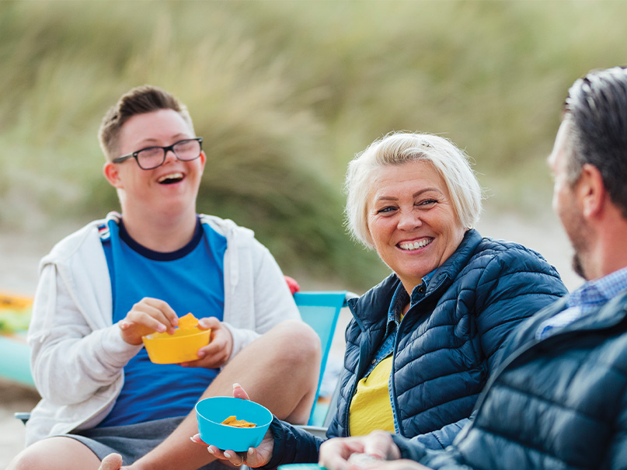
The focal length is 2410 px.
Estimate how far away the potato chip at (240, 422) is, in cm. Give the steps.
Opposite edges: (224, 419), (256, 426)
Actual size ≈ 4.6 cm
Size in pixels = √((256 - 224)² + (426 - 419)²) = 33 px
Depth = focal length · actual size / size in pixels = 2410 · 4.6 / 33 = 335.9 cm
